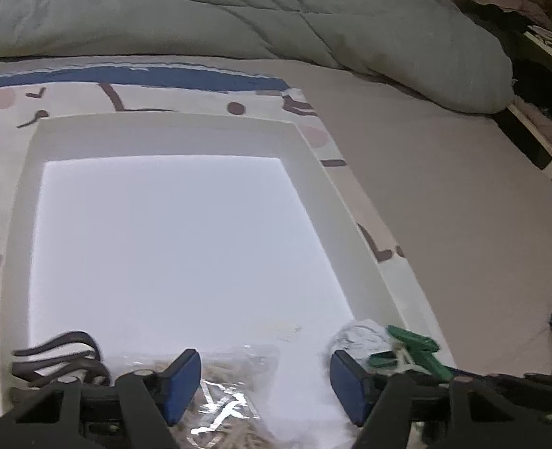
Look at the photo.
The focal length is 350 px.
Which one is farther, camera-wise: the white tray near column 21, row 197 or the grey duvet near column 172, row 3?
the grey duvet
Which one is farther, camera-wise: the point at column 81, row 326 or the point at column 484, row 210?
the point at column 484, row 210
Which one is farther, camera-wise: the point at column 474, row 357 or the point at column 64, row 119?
the point at column 474, row 357
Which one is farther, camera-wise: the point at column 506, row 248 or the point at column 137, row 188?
the point at column 506, row 248
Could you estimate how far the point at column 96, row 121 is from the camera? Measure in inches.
roughly 11.6 inches
